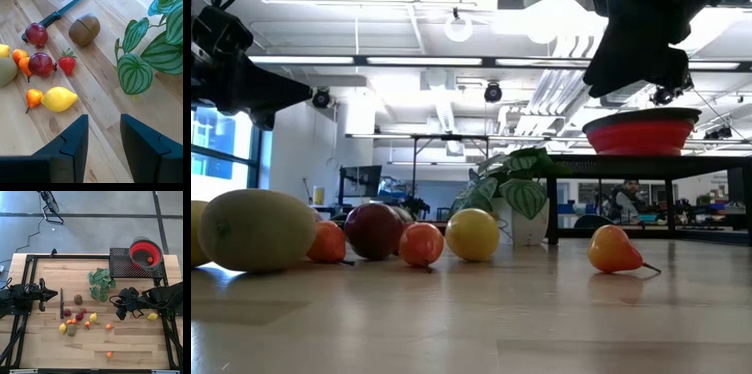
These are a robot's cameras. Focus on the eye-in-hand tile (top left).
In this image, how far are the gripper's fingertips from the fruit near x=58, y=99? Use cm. 18.0 cm
